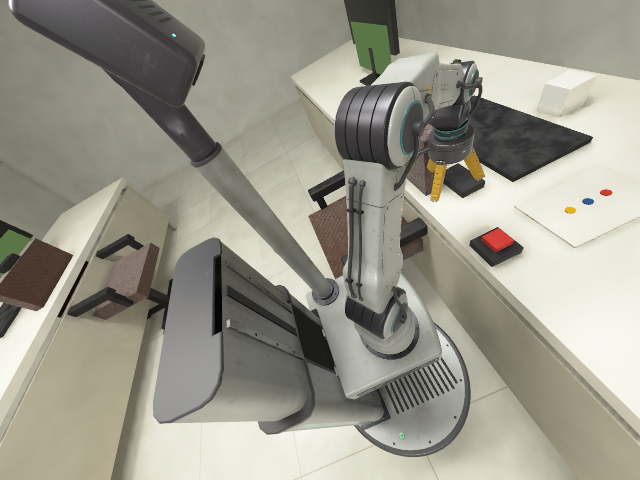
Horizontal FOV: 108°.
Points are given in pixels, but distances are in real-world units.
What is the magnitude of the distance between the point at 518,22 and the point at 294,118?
270.4 centimetres

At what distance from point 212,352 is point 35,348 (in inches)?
73.07

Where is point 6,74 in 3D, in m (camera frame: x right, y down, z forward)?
(-3.865, -2.040, 2.849)

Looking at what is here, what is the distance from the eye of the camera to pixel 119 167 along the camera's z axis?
389.5 centimetres

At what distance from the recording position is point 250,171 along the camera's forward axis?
315.8 centimetres

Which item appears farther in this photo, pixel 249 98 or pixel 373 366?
pixel 249 98

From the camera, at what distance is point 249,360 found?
29.4 centimetres

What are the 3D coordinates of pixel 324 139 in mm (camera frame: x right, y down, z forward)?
(45, -995, 2287)

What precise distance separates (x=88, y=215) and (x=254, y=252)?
162.3 cm

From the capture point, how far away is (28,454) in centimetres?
109.8

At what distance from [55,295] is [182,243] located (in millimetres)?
1289

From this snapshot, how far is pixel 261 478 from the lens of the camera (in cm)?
118.1

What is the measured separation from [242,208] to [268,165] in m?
2.874

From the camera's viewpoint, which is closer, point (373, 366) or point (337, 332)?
point (373, 366)

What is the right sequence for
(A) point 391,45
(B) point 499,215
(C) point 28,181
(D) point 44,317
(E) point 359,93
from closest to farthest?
(E) point 359,93
(B) point 499,215
(A) point 391,45
(D) point 44,317
(C) point 28,181

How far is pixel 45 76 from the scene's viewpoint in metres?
2.955

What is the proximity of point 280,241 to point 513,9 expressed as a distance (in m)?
3.352

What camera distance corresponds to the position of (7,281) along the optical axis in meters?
1.377

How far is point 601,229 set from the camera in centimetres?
58.1

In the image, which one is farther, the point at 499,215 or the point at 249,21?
the point at 249,21

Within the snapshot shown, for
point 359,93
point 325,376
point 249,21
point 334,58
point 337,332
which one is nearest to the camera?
point 359,93

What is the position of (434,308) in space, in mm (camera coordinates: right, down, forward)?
(662, 396, 1335)

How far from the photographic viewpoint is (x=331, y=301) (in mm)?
696
